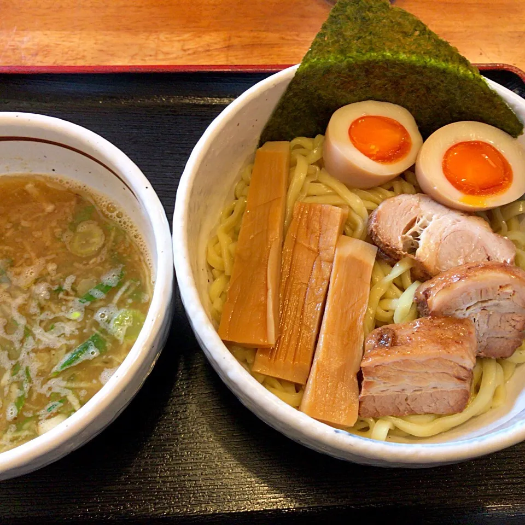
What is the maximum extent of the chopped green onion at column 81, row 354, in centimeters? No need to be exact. around 3 cm
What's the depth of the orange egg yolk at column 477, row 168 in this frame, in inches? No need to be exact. around 12 in
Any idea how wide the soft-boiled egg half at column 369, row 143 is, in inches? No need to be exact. around 2 in
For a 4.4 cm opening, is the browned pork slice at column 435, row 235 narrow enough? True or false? true
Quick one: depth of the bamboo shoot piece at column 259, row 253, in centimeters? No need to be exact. around 31 cm
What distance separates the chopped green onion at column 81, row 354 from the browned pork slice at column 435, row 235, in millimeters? around 165 mm
